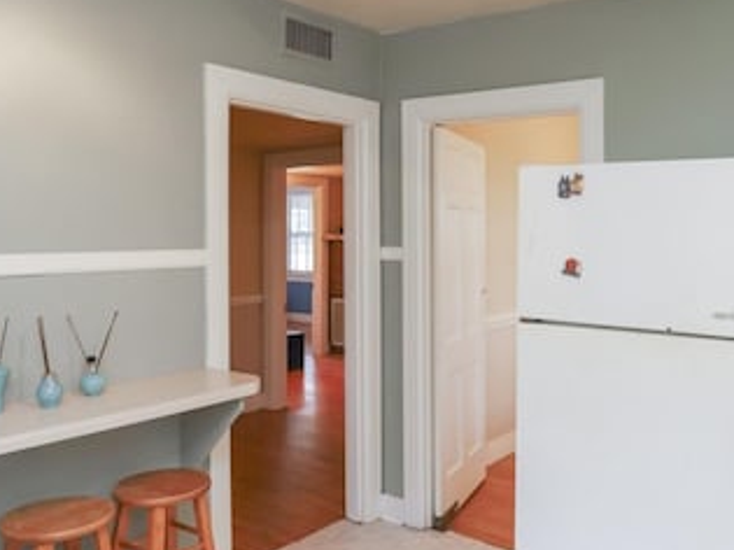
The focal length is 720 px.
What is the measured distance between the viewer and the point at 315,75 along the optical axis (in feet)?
10.7

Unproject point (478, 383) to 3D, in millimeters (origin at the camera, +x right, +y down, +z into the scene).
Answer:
(655, 615, 4082)

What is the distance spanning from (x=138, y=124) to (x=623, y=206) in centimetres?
170

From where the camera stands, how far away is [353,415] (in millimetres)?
3655

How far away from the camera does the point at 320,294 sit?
9464 millimetres

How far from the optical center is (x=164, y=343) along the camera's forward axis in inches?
108

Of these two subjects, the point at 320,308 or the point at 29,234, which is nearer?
the point at 29,234

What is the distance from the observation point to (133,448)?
2706mm

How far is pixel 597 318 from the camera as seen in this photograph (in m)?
2.07

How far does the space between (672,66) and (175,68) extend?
1.89 meters

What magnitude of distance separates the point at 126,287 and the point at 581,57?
6.53 ft

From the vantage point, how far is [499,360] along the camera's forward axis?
4.60 meters

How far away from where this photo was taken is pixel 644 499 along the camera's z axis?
1.99 m

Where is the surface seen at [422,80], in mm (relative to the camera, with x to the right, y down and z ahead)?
(282, -945, 3421)

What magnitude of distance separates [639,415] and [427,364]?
161 cm

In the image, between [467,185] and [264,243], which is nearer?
[467,185]

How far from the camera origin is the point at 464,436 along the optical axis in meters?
3.90

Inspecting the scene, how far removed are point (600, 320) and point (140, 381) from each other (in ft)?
5.25

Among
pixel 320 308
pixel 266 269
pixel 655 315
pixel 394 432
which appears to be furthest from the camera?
pixel 320 308

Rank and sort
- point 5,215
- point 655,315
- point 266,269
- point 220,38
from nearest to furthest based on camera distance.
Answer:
point 655,315
point 5,215
point 220,38
point 266,269

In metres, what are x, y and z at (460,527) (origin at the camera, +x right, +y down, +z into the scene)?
(0.48, 1.25, 3.60)

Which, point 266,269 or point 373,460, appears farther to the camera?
point 266,269

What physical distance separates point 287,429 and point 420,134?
9.49ft
